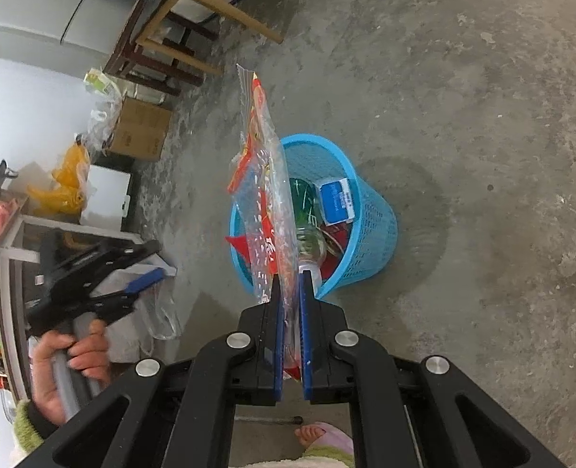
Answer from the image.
Q1. Report the depth difference of the surface at x=181, y=337 with respect to the surface at x=461, y=273.
1) 6.2 cm 2) 28.6 cm 3) 61.5 cm 4) 13.3 cm
A1. 3

Q2. Can you tell how far the surface at x=222, y=3 is from the camera?
1) 61.2 cm 2) 103.7 cm 3) 175.7 cm
A2. 1

Q3. The surface at x=270, y=26 and the surface at x=476, y=350: which of them is farther from the lens?
1) the surface at x=270, y=26 2) the surface at x=476, y=350
A3. 1

Q4. I want to know how far the surface at x=522, y=186 is from the camera.
1) 34.6 cm 2) 50.6 cm
A4. 1

Q5. Compute the depth of the surface at x=171, y=172 in camera coordinates.
1) 62.3 cm 2) 15.9 cm 3) 123.4 cm 4) 31.5 cm
A5. 3

